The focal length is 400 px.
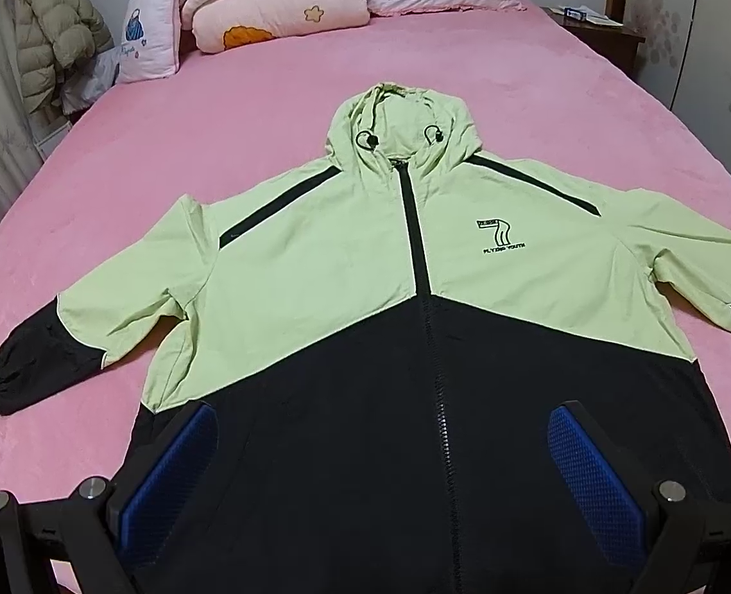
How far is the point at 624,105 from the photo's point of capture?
653 mm

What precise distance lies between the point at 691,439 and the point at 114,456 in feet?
1.783

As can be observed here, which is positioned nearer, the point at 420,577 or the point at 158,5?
the point at 420,577

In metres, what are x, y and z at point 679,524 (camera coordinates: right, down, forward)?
(0.060, 0.044, 0.049)

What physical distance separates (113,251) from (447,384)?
521 mm

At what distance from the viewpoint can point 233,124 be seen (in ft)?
2.389

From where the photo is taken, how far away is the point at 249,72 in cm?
93.2

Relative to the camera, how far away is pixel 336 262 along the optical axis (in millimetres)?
440

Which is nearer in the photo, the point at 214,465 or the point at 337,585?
the point at 337,585

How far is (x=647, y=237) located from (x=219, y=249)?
0.520 meters

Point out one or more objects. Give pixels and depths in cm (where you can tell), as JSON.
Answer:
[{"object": "hooded jacket", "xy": [355, 269], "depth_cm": 43.1}, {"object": "puffy coat", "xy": [54, 25]}, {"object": "pink bed", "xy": [266, 115], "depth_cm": 73.0}]

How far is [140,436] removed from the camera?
311 millimetres

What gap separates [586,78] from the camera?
74.4 cm

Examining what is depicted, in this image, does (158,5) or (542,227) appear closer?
(542,227)

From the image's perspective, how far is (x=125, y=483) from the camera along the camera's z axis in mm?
69

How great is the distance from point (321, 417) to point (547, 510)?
0.648 feet

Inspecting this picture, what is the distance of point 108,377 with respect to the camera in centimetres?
37.5

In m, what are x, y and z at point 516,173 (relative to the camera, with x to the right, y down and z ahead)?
(0.207, -0.170, 0.502)
